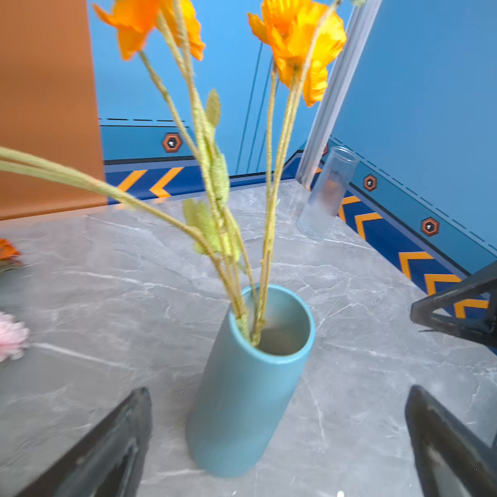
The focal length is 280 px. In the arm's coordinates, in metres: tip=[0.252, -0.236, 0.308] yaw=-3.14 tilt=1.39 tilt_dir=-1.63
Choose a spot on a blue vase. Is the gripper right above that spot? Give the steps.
Blue vase: at (254, 378)
Spot straight below the gripper: below the picture
Error right in the picture ≈ 0.014 m
Error up in the picture ≈ 0.062 m
Picture right, in the arm's axes = (cos(yaw), sin(yaw)) = (cos(-3.14), sin(-3.14)) = (-1.000, -0.002)
Picture up, in the arm's axes = (-sin(yaw), cos(yaw)) = (0.002, -1.000)
Move = error right × picture right + error up × picture up = 0.014 × (-1.000, -0.002) + 0.062 × (0.002, -1.000) = (-0.014, -0.062) m
Goal = tip + move = (0.252, -0.236) + (-0.014, -0.062) = (0.238, -0.298) m
Length of the move = √((-0.014)² + (-0.062)²) = 0.064 m
Lined up (within 0.02 m)? 0.064 ≥ 0.02, so no
